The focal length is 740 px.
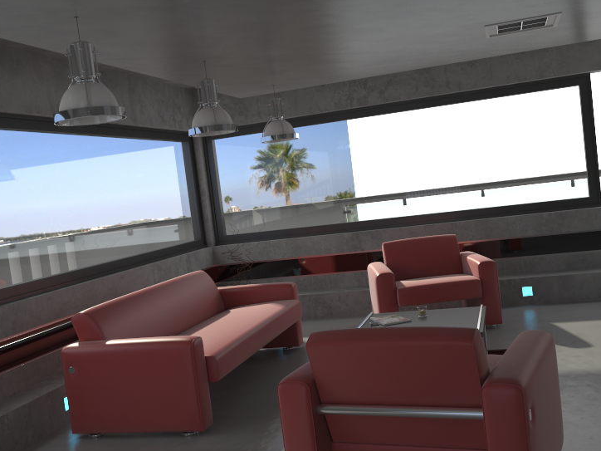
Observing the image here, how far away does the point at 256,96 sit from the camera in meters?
9.21

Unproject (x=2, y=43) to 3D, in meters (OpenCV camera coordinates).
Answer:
(-2.35, -1.44, 5.79)

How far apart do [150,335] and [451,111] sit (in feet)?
15.6

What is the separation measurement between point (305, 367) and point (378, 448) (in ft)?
1.74

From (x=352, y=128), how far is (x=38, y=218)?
421 cm

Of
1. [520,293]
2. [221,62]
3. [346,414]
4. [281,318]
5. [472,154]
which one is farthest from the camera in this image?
[472,154]

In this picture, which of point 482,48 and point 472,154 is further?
point 472,154

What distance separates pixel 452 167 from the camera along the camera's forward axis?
29.0ft

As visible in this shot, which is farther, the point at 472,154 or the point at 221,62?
the point at 472,154

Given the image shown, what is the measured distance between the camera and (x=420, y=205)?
8.97 m

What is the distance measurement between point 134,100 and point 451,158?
147 inches

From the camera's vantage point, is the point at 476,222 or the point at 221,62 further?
the point at 476,222

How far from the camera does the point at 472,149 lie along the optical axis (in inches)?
345

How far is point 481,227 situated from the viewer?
862 centimetres

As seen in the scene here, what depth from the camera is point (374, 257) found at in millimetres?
8978

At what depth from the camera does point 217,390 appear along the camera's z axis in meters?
6.04

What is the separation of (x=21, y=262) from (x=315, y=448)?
3509mm

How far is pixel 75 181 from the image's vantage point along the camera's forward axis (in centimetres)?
689

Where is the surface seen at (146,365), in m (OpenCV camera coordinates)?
(-1.04, 0.95, 4.93)

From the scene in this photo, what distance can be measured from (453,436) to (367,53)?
12.6 ft

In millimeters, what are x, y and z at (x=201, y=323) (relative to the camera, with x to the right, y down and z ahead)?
(-887, 876, 6542)

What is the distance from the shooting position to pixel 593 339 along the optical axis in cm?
632

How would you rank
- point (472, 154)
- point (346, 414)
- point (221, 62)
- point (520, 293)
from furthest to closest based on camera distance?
point (472, 154) > point (520, 293) > point (221, 62) > point (346, 414)
